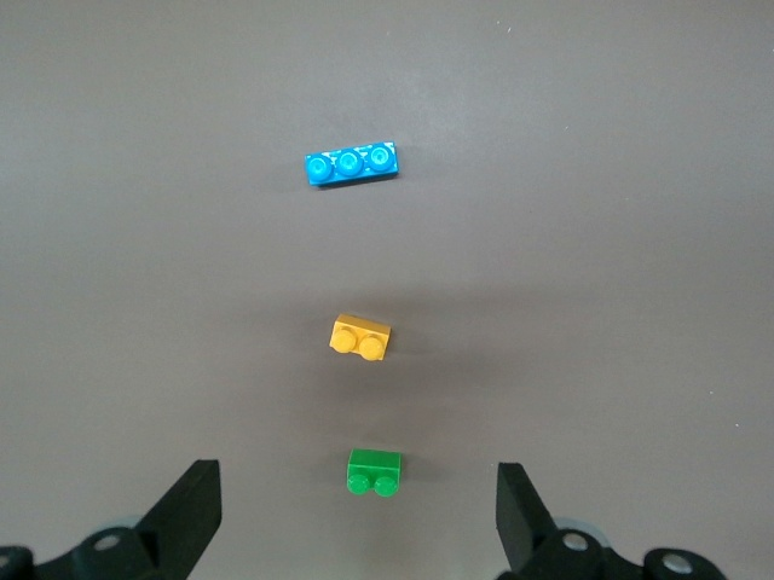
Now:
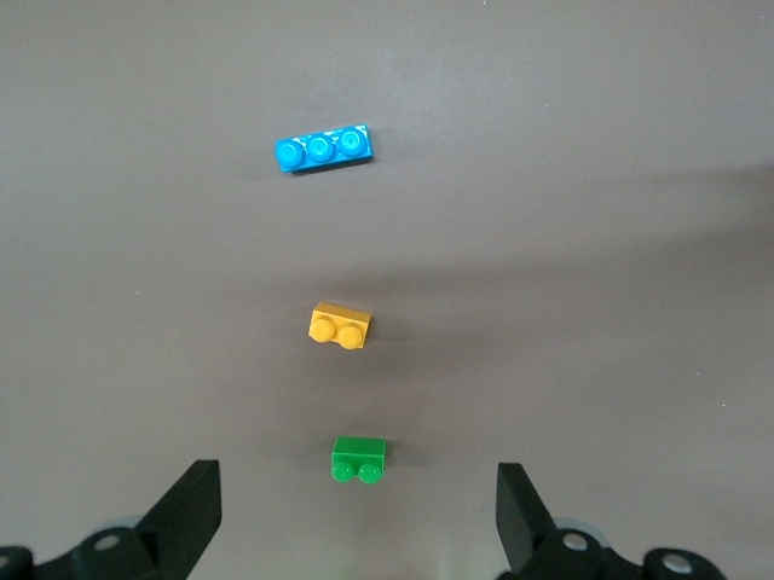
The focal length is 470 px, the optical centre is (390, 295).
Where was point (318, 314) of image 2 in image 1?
[340, 325]
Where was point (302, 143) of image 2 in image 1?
[332, 157]
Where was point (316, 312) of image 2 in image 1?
[337, 323]
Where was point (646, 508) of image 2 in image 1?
[660, 527]
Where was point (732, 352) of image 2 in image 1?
[746, 371]
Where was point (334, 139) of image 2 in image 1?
[363, 155]
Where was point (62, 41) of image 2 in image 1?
[103, 57]
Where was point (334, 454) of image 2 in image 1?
[350, 466]
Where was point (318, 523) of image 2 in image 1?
[331, 536]
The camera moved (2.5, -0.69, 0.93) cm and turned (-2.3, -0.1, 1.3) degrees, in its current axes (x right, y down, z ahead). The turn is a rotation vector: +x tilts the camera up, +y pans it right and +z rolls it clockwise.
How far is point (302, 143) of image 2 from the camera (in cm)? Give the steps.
Same point in image 1: (332, 157)
Lens distortion: small
With the camera's turn undone = (332, 157) rotated by (2.3, 0.1, -1.3) degrees = (329, 138)
Disparity in x = 329 − 302 = 27 px
Pixels from centre = 329 − 390 = -61 px
Depth = (focal length × move right − pixels from centre × move ahead) / disparity = (470 × 2.5 − (-61) × 0.93) / 27 = (1175 − (-56.73)) / 27 = 1231.73 / 27 = 45.6 cm
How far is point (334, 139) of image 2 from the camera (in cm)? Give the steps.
Same point in image 1: (363, 155)
Lens distortion: small
With the camera's turn undone = (363, 155) rotated by (2.3, 0.1, -1.3) degrees = (360, 135)
Disparity in x = 360 − 334 = 26 px
Pixels from centre = 360 − 390 = -30 px
Depth = (focal length × move right − pixels from centre × move ahead) / disparity = (470 × 2.5 − (-30) × 0.93) / 26 = (1175 − (-27.9)) / 26 = 1202.9 / 26 = 46.3 cm
